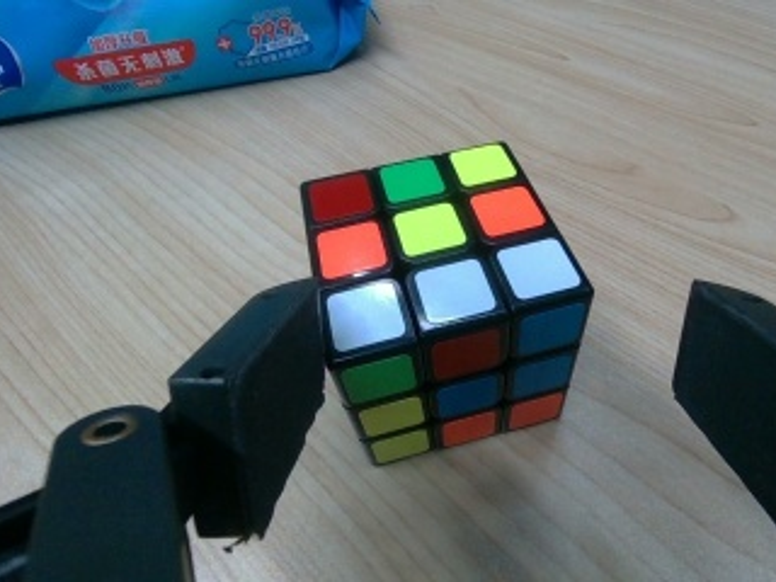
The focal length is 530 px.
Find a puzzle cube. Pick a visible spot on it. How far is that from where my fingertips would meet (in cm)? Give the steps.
Where the fingertips would meet: pixel (489, 321), depth ≈ 11.2 cm
Puzzle cube: pixel (444, 297), depth ≈ 9.0 cm
Ahead = object depth − fingertip depth = 9.0 − 11.2 = -2.2 cm
Right of the fingertips ≈ -0.9 cm
Down from the fingertips ≈ -0.5 cm
Total distance = √(ahead² + right² + down²) = √((-2.2)² + (-0.9)² + (-0.5)²) = 2.4 cm
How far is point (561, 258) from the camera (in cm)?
9.3
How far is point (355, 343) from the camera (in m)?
0.087
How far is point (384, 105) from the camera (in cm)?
25.5
